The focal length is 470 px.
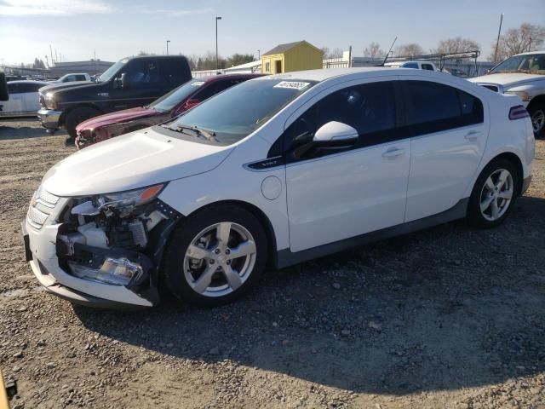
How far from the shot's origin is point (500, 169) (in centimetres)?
473

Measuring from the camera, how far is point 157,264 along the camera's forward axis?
308 centimetres

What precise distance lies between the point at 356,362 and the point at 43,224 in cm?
222

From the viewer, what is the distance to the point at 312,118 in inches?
143

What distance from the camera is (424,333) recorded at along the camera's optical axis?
3078 millimetres

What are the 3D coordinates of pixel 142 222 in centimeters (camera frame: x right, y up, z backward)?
(-85, -12, -305)

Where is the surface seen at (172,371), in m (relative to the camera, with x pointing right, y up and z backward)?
(-0.59, -0.98, -2.74)

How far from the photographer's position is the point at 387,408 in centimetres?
243

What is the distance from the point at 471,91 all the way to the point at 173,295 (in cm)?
334

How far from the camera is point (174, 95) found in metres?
8.61

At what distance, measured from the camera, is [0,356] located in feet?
9.46

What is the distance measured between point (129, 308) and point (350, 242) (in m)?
1.82

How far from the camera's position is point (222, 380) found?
266cm

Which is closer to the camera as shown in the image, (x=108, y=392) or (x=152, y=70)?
(x=108, y=392)

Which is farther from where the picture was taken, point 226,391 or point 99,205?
point 99,205

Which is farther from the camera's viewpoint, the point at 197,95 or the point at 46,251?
the point at 197,95

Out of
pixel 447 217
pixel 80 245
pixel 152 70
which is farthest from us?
pixel 152 70

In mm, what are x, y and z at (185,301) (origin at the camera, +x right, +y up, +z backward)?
(-608, -673, -3254)

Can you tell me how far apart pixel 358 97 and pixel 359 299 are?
5.40 feet

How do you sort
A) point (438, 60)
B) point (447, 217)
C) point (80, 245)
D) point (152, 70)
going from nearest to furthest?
1. point (80, 245)
2. point (447, 217)
3. point (152, 70)
4. point (438, 60)

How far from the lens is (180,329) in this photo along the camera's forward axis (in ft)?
10.3

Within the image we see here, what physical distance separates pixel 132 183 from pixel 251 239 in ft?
3.02

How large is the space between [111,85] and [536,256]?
32.1 feet
